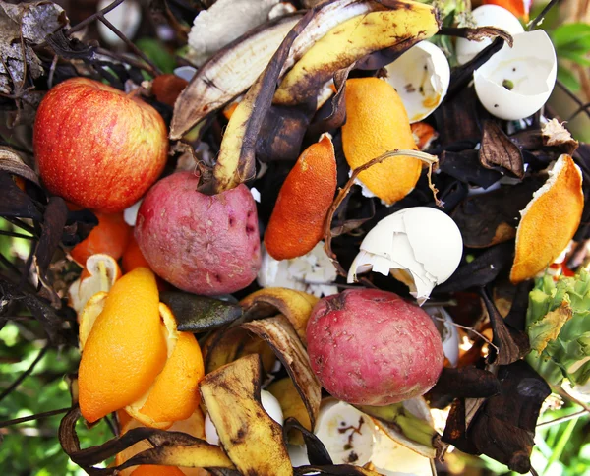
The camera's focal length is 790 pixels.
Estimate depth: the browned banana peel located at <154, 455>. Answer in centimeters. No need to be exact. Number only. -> 41
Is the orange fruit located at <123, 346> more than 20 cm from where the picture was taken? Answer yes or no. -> Yes
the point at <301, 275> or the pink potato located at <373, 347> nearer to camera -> pink potato located at <373, 347>
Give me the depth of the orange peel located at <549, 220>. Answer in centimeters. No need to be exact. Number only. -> 44
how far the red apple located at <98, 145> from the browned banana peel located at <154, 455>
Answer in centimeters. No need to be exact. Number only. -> 17
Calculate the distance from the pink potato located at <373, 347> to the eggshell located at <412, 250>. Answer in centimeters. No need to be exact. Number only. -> 6
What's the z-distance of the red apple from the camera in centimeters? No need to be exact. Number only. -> 43
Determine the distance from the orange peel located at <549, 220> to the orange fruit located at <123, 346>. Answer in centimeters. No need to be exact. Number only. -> 24
